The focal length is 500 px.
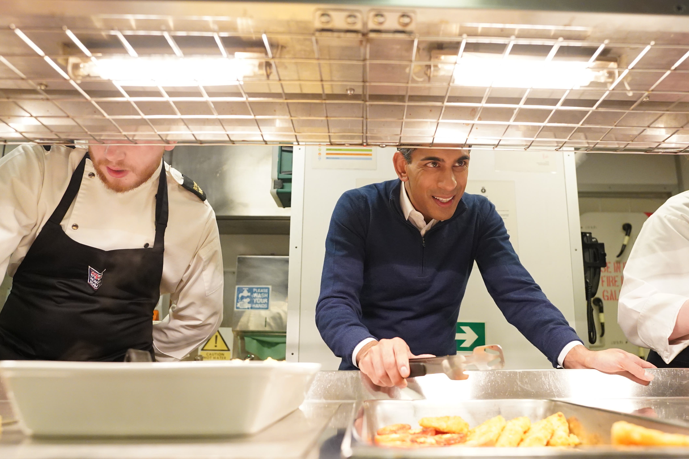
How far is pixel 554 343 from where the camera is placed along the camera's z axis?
1.24 m

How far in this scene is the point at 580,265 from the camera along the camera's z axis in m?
2.14

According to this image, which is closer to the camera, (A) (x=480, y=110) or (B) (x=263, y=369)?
(B) (x=263, y=369)

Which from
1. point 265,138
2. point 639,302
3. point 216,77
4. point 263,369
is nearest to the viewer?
point 263,369

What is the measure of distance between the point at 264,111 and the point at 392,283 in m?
0.76

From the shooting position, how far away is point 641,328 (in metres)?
1.23

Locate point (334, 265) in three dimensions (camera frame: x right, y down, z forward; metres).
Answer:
(-0.02, 0.10, 1.43)

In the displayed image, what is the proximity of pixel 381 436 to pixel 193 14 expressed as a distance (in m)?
0.62

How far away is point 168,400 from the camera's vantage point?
552 millimetres

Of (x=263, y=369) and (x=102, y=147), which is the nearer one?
(x=263, y=369)

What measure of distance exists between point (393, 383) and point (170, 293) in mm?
926

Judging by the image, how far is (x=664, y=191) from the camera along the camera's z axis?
3961 millimetres

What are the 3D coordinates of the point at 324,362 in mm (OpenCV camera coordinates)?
(-79, 558, 2077)

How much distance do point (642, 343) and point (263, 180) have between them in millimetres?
2310

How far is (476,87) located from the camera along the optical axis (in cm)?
82

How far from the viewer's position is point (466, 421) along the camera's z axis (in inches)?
31.8

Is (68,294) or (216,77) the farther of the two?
(68,294)

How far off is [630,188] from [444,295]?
10.7 feet

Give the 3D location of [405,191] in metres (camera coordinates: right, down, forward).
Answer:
(0.20, -0.12, 1.57)

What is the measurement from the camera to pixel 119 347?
143 centimetres

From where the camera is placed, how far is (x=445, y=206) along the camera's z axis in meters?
1.46

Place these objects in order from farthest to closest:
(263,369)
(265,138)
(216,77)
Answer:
1. (265,138)
2. (216,77)
3. (263,369)

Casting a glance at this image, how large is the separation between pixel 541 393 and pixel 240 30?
2.94 feet
